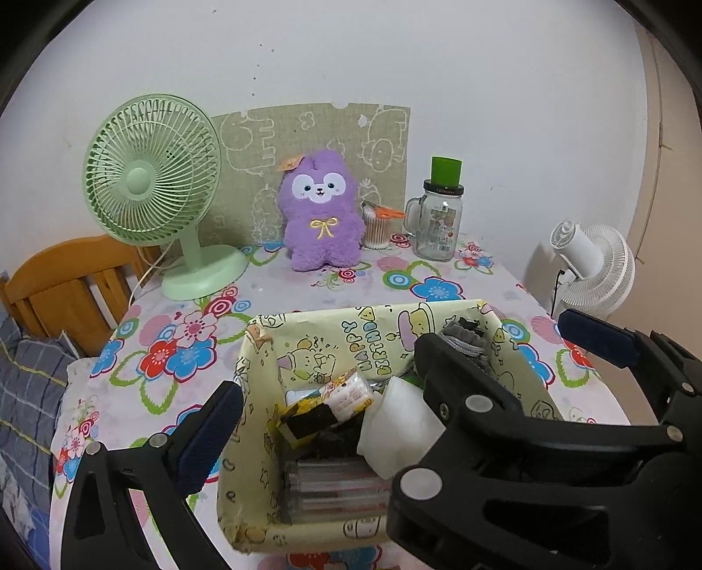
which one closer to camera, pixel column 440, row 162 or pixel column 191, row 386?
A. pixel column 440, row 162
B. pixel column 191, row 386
B.

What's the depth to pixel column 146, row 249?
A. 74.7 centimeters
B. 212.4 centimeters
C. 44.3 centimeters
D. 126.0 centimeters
C.

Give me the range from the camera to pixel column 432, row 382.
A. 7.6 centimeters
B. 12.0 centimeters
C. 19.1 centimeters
A.

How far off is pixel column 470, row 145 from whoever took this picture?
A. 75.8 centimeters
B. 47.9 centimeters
B.

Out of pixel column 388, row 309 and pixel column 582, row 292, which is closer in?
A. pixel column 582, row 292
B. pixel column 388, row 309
B.

